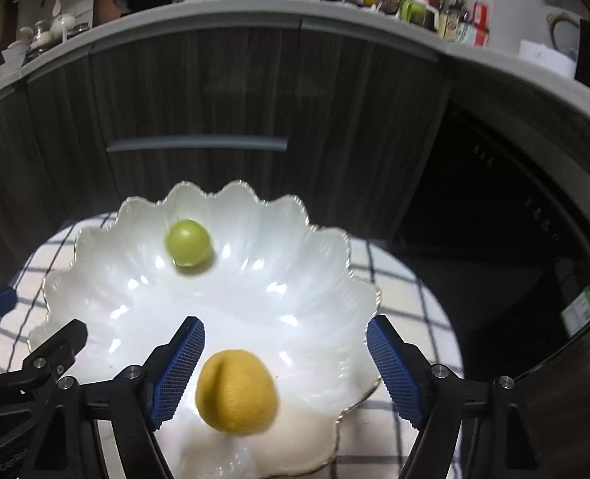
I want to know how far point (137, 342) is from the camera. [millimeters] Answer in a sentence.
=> The distance from the camera to point (137, 342) is 193 mm.
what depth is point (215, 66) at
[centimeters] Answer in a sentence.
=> The camera sees point (215, 66) at a depth of 52 cm.
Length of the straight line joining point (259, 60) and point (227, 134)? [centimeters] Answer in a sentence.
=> The estimated distance from point (227, 134) to point (259, 60) is 23 cm.
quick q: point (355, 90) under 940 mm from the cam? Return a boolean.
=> True
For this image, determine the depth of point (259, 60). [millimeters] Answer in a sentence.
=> The depth of point (259, 60) is 512 mm.
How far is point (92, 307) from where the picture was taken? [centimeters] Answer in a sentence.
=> From where the picture was taken, point (92, 307) is about 19 cm away.
